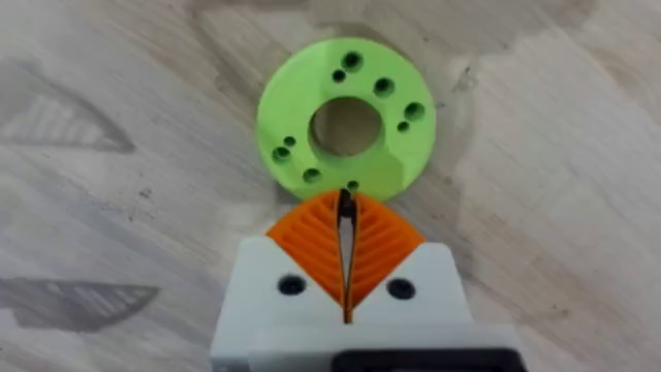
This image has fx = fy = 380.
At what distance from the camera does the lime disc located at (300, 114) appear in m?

~0.182 m.

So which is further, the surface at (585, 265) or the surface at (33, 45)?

The surface at (585, 265).

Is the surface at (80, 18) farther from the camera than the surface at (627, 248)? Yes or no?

No.

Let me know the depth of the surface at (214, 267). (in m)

~0.245 m.

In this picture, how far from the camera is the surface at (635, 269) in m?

~0.244 m.

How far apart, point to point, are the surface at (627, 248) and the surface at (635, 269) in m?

~0.019 m.

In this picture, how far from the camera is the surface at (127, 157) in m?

~0.215 m.

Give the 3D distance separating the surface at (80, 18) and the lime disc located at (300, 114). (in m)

~0.120 m.

